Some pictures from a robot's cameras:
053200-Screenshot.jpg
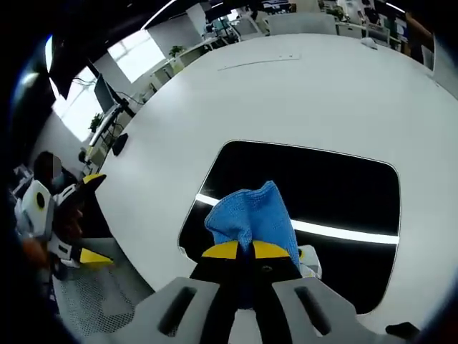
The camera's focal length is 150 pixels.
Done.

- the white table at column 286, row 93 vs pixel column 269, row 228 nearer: pixel column 269, row 228
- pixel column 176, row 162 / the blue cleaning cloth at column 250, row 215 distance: 175 mm
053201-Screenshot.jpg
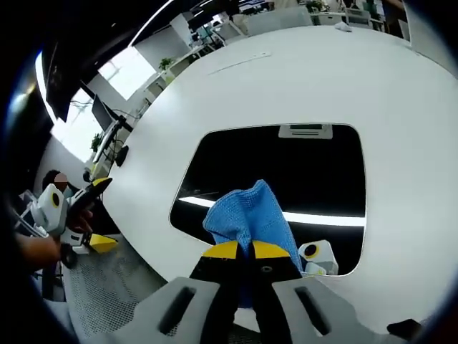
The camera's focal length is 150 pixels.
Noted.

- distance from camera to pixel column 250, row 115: 229 mm
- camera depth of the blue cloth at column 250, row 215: 117 mm
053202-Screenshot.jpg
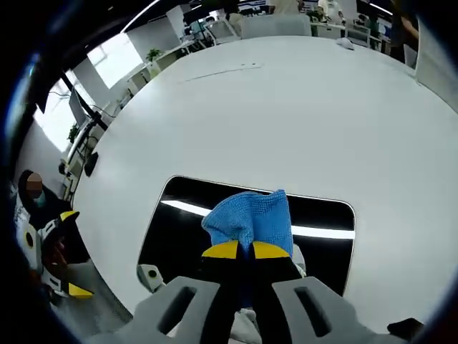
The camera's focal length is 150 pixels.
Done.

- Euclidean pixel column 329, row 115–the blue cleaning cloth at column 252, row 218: 195 mm
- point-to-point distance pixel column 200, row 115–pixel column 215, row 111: 31 mm
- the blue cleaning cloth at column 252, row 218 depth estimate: 116 mm
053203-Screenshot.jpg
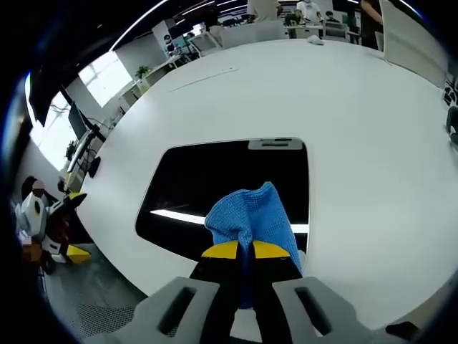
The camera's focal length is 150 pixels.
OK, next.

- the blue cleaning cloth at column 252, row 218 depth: 118 mm
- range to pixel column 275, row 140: 187 mm
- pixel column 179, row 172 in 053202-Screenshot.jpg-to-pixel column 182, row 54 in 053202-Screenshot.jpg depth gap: 2518 mm
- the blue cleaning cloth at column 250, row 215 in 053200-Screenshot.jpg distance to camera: 116 mm
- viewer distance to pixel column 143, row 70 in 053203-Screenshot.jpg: 2777 mm
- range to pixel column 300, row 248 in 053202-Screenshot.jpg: 117 mm
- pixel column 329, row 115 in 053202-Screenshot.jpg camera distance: 189 mm
